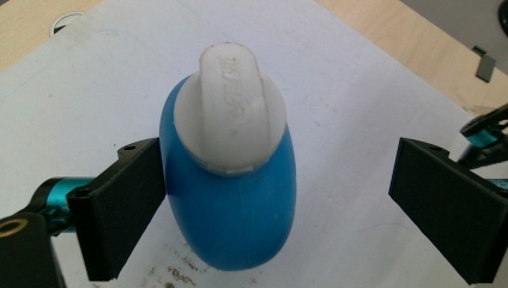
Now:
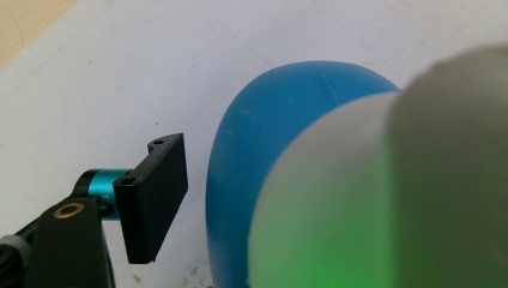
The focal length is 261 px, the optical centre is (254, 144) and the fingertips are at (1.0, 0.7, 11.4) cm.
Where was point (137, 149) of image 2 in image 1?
[95, 167]
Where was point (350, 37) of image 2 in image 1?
[271, 71]
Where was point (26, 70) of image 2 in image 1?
out of view
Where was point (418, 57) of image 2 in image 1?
[321, 84]
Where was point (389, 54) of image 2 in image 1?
[301, 82]
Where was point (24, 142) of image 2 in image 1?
out of view
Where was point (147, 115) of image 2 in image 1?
[105, 138]
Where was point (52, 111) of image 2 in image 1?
[11, 139]
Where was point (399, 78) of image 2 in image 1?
[309, 101]
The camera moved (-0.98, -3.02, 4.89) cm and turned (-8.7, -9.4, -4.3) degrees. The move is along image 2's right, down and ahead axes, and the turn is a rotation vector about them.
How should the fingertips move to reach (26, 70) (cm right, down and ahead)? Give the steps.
In image 1: out of view, so can't triangulate
Depth ~ 22.7 cm
Right of the camera ~ -20.0 cm
Down from the camera ~ -6.5 cm
From the fingertips = (right, down, depth) - fingertips = (-20.0, -6.5, 22.7) - (1.0, 0.7, 11.4) = (-21.0, -7.2, 11.3) cm
Would closing now pinch that exact spot? no
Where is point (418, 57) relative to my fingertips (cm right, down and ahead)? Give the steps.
In image 1: (321, 84)
Lens distortion: small
Corrected for the turn = (321, 84) rotated by (8.7, 9.4, 4.3) degrees = (380, 43)
Parallax in x = 380 - 418 = -38 px
Pixels from centre = 380 - 254 = 126 px
Depth = (focal length * move right - pixels from centre * move ahead) / parallax = (261 * (-0.98) - 126 * 4.89) / (-38) = (-255.78 - 616.14) / (-38) = -871.92 / (-38) = 22.9 cm
Right of the camera ~ 14.6 cm
Down from the camera ~ -7.7 cm
From the fingertips = (right, down, depth) - fingertips = (14.6, -7.7, 22.9) - (1.0, 0.7, 11.4) = (13.6, -8.4, 11.5) cm
Would closing now pinch that exact spot? no
